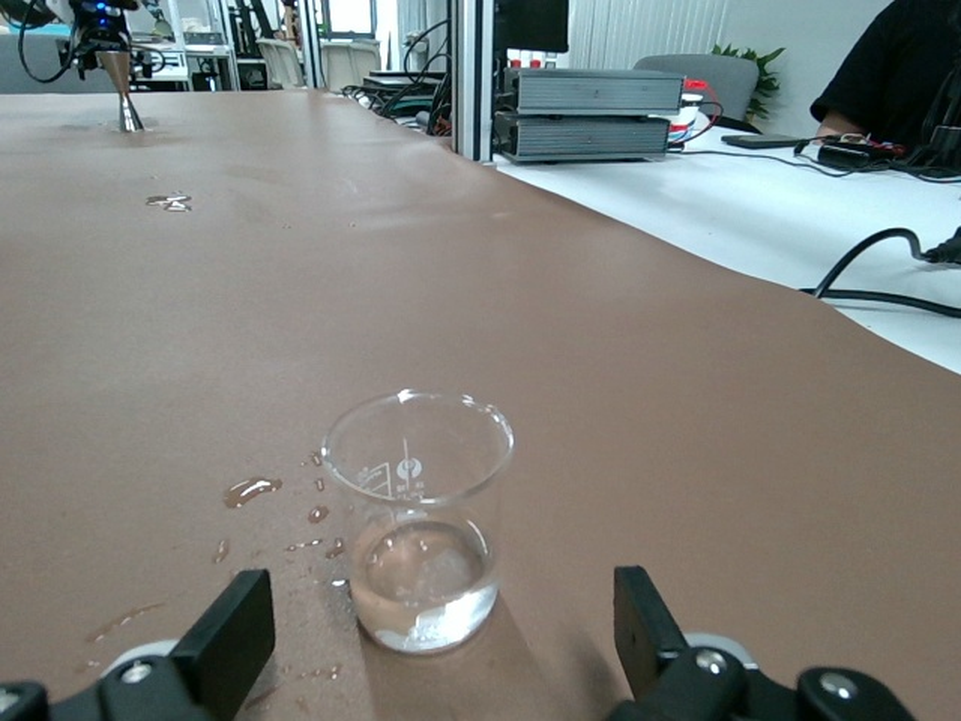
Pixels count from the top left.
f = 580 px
Starting from the current fingertip position, how should the arm move in the gripper frame to reach the cup at [415, 458] (cm)? Roughly is fine.
=> Your fingertips get to the cup at [415, 458] if you move the hand 2 cm left, 1 cm up and 7 cm forward.
